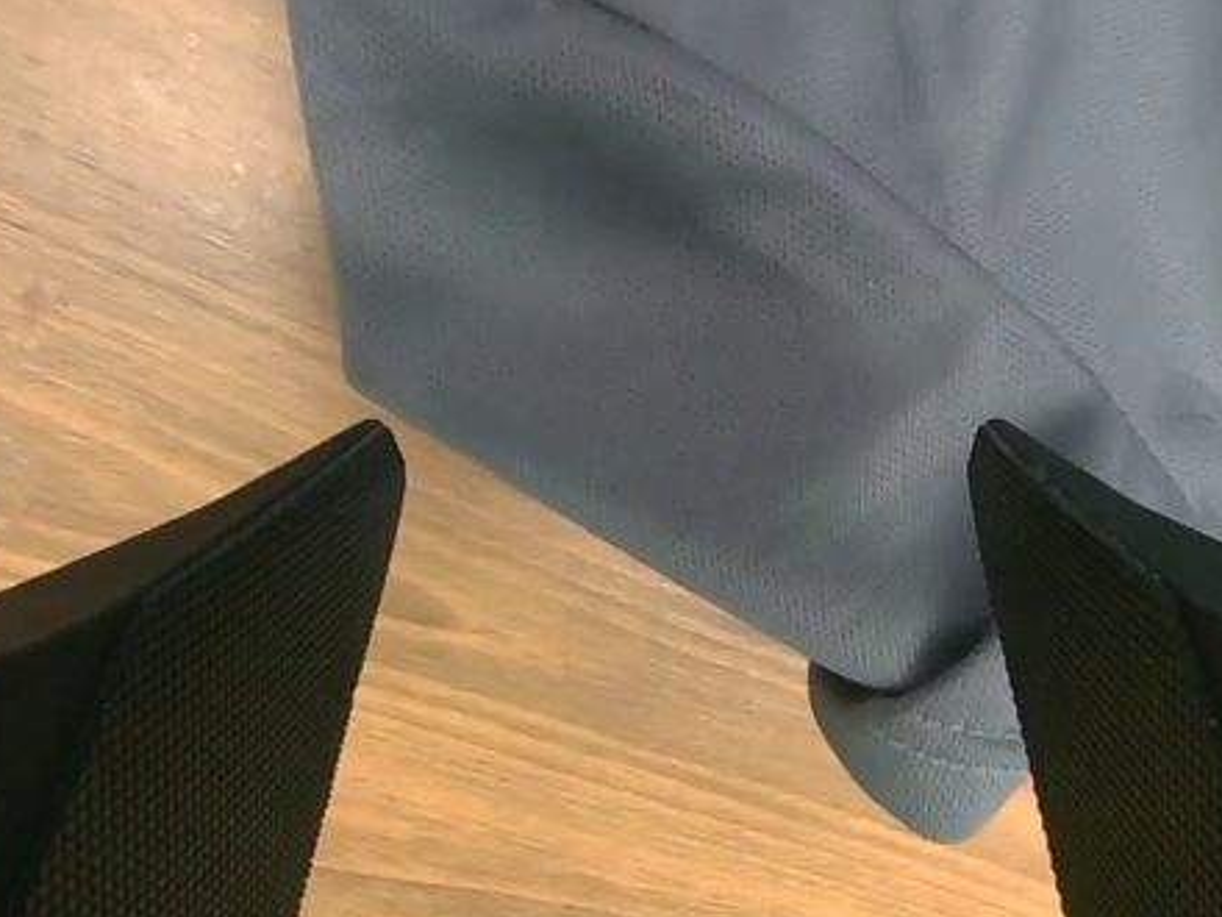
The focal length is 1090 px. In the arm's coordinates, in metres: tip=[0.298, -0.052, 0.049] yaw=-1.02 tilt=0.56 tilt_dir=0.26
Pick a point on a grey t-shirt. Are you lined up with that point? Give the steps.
Grey t-shirt: at (848, 48)
Spot straight below the gripper: (648, 353)
Error right in the image ~ 0.033 m
Error up in the image ~ 0.049 m
Image right, in the arm's axes = (cos(yaw), sin(yaw)) = (cos(-1.02), sin(-1.02)) = (0.523, -0.852)
Image up, in the arm's axes = (-sin(yaw), cos(yaw)) = (0.852, 0.523)
Move = error right * image right + error up * image up = 0.033 * (0.523, -0.852) + 0.049 * (0.852, 0.523) = (0.059, -0.002) m
Target = tip + move = (0.298, -0.052) + (0.059, -0.002) = (0.357, -0.054) m
Distance to move = sqrt(0.059**2 + (-0.002)**2) = 0.059 m
Lined up (within 0.02 m)? 0.059 >= 0.02, so no
